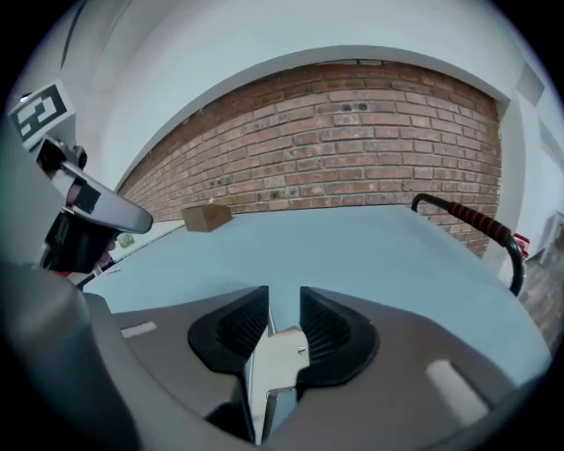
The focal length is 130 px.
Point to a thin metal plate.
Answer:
[277, 358]

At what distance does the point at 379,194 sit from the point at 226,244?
0.65m

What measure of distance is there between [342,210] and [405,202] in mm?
320

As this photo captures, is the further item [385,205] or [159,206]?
[159,206]

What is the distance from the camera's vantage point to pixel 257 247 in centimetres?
35.1

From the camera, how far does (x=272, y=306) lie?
0.18 m

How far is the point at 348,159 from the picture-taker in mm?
497

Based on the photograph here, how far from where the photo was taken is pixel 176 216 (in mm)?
960

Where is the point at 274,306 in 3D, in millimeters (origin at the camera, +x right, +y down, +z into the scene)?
(-13, 124, 176)

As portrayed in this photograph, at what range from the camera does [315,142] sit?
0.51 meters

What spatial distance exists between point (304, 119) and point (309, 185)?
0.30 m

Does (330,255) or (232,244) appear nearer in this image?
(330,255)

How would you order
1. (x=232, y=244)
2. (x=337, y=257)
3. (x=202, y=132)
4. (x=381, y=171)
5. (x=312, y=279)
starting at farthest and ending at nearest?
(x=202, y=132) > (x=381, y=171) > (x=232, y=244) > (x=337, y=257) > (x=312, y=279)

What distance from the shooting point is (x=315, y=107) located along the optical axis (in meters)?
0.45

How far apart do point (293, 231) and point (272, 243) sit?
0.09 m

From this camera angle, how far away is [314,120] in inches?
18.71

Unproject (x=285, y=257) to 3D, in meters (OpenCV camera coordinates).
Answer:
(0.006, 0.077, 0.290)

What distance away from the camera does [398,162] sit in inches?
16.99
